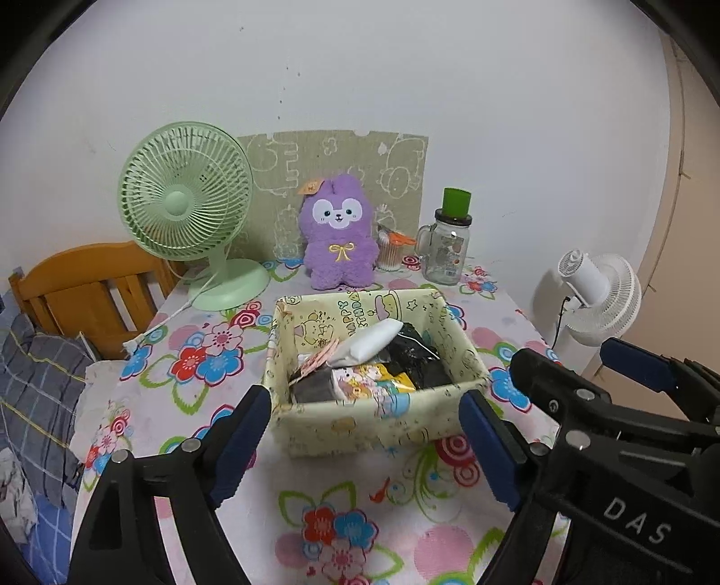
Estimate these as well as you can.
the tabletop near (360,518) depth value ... 8 inches.
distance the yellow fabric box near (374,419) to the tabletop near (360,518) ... 4 inches.
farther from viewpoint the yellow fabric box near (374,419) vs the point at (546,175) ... The point at (546,175).
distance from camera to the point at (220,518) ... 7 inches.
